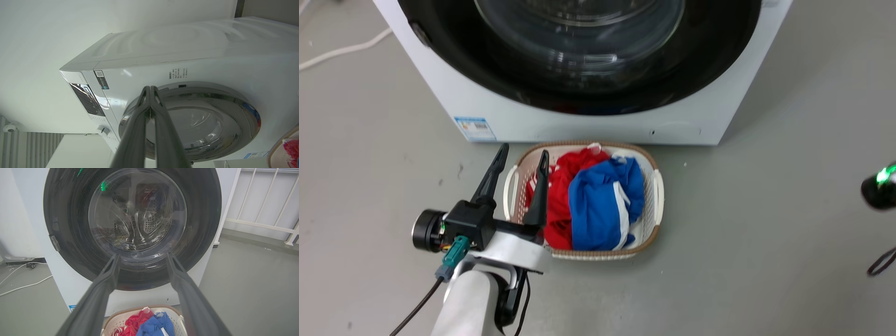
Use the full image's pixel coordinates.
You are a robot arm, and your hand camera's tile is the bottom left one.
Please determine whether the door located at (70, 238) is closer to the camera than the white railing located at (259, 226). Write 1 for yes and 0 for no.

1

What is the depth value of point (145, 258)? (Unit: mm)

449 mm

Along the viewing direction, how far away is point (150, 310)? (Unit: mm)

474 mm

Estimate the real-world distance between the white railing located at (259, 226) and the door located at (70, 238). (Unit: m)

2.118 m

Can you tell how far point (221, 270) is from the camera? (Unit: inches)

37.1 in

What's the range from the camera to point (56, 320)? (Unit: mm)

553 mm

